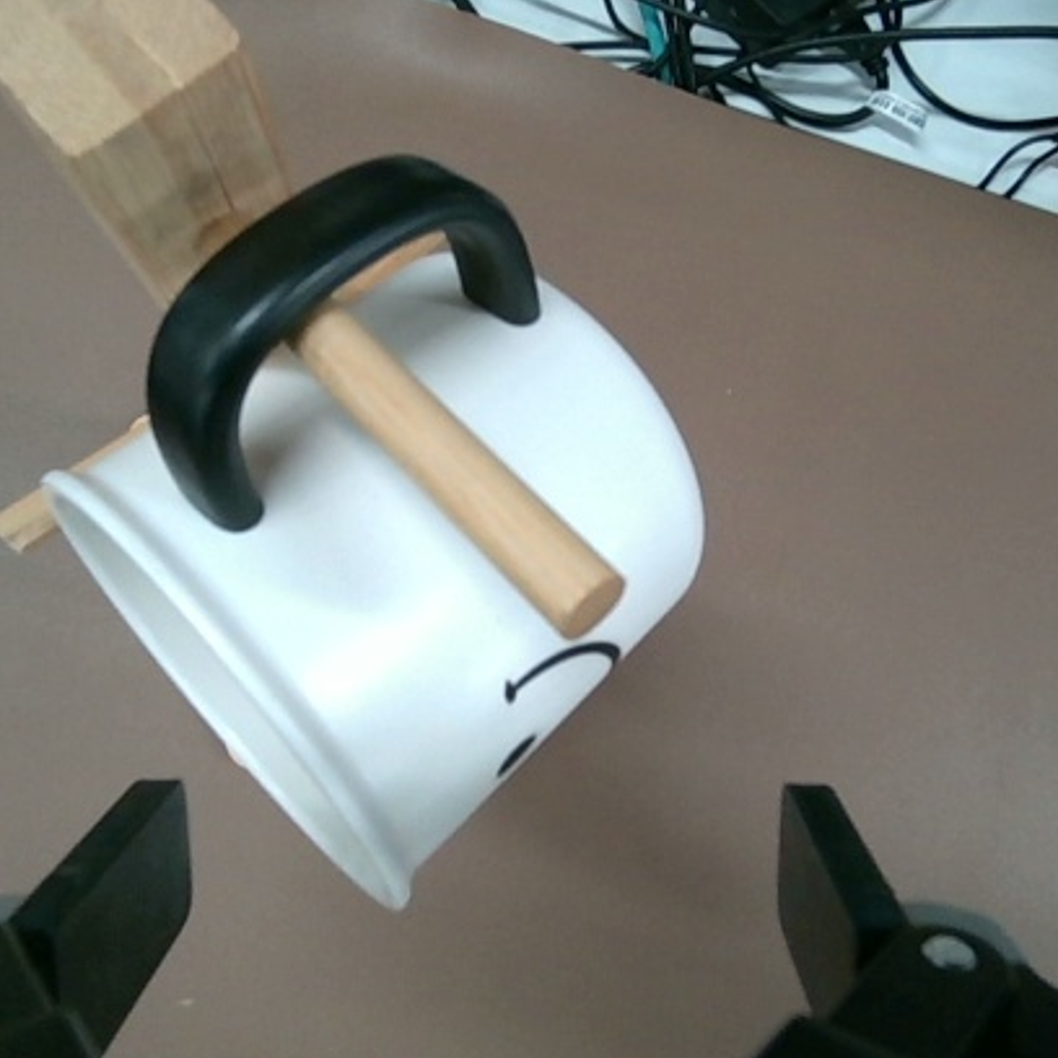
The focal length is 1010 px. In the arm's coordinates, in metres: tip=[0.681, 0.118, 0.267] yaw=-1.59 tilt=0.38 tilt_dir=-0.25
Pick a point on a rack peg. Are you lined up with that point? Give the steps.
Rack peg: at (439, 462)
Spot straight below the gripper: (483, 836)
Error right in the picture ≈ -0.007 m
Error up in the picture ≈ 0.046 m
Picture right, in the arm's axes = (cos(yaw), sin(yaw)) = (cos(-1.59), sin(-1.59)) = (-0.019, -1.000)
Picture up, in the arm's axes = (-sin(yaw), cos(yaw)) = (1.000, -0.019)
Move = error right × picture right + error up × picture up = -0.007 × (-0.019, -1.000) + 0.046 × (1.000, -0.019) = (0.046, 0.006) m
Target = tip + move = (0.681, 0.118) + (0.046, 0.006) = (0.727, 0.124) m
Distance to move = √(0.046² + 0.006²) = 0.046 m
Lined up (within 0.02 m)? 0.046 ≥ 0.02, so no
